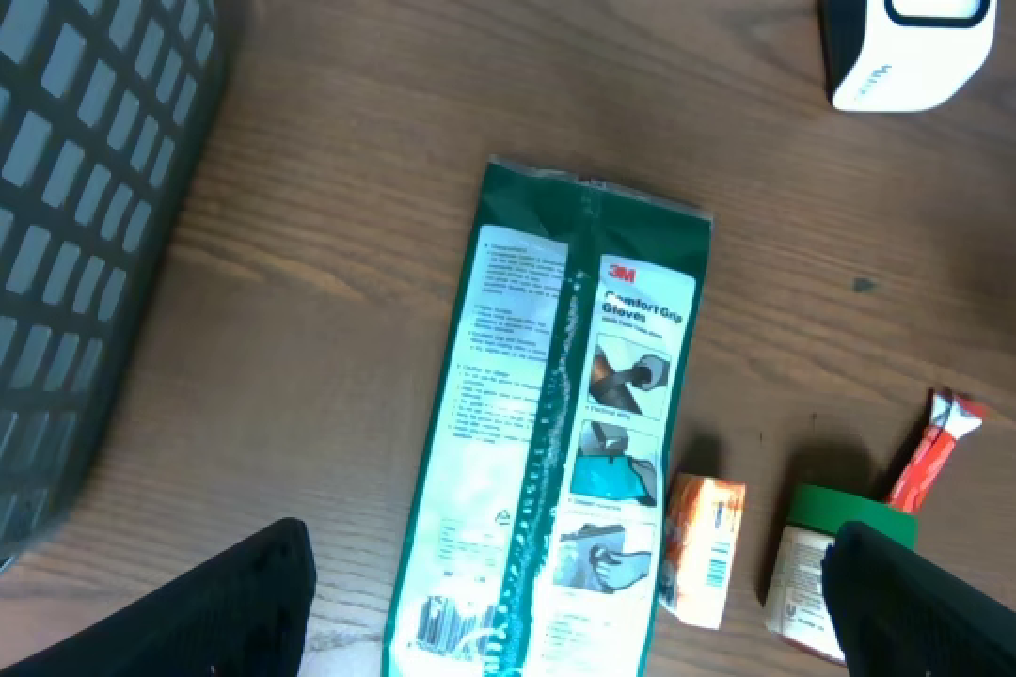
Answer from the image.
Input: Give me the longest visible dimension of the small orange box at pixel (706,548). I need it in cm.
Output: 7.6 centimeters
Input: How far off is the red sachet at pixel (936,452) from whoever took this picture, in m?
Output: 0.379 meters
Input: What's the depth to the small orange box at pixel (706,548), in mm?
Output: 318 millimeters
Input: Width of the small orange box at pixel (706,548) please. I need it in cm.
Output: 3.5 centimeters
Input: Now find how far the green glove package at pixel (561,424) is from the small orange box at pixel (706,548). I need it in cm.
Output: 9.9 centimeters
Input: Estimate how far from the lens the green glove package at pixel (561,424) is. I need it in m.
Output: 0.321 meters
